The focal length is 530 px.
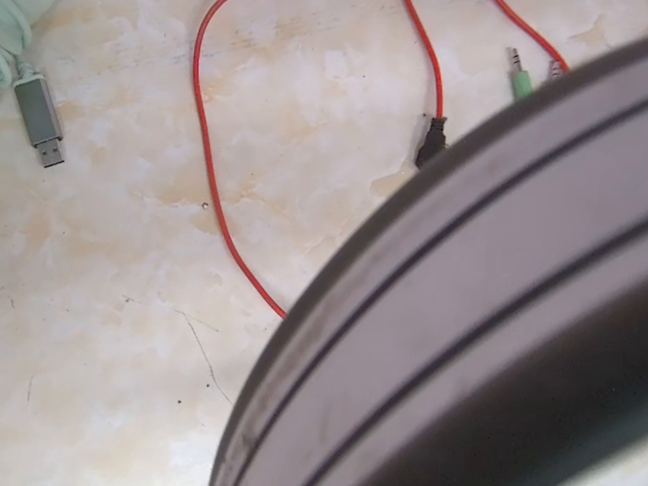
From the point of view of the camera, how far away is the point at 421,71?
33.6cm

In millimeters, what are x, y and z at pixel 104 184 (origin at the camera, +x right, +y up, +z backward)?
(-124, 31, -280)

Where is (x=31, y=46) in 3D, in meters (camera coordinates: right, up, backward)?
(-0.167, 0.105, -0.277)

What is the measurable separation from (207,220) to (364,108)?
111mm

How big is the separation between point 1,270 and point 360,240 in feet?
0.87

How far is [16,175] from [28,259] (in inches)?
1.76

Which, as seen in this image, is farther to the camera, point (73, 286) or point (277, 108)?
point (277, 108)

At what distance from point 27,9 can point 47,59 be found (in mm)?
41

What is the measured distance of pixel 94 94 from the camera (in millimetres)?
284

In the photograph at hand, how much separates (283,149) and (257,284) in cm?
7.4

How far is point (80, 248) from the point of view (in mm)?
272

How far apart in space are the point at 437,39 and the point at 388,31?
0.099 ft

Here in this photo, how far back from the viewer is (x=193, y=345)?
28.3cm

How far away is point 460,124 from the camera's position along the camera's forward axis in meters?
0.34

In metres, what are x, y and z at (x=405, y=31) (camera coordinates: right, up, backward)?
(0.044, 0.117, -0.336)

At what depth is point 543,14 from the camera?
0.36 metres

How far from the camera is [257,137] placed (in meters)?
0.31

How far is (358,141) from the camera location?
32.1cm

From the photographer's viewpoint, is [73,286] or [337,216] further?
[337,216]

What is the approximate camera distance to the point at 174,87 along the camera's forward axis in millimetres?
296
